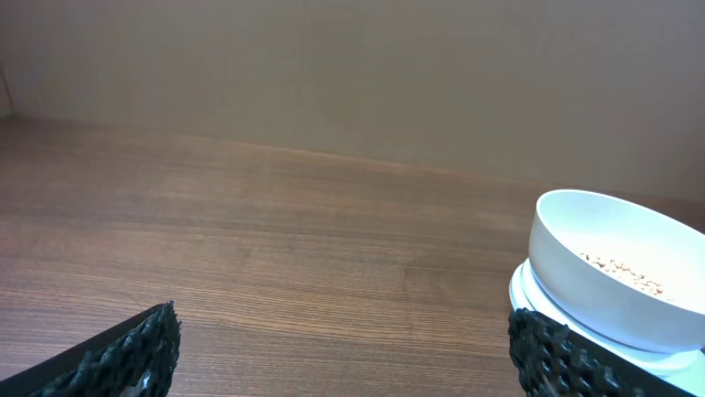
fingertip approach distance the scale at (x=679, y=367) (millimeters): 118
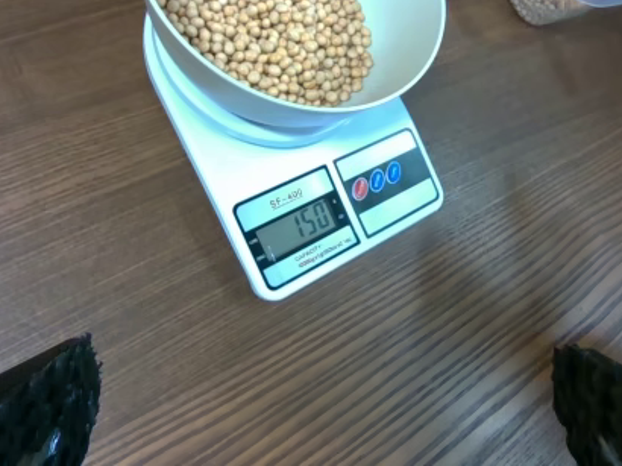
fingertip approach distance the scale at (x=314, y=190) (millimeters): 206
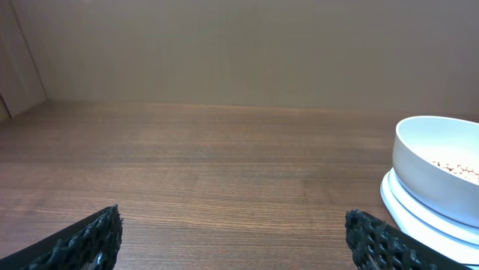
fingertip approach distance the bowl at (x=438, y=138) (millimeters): 240
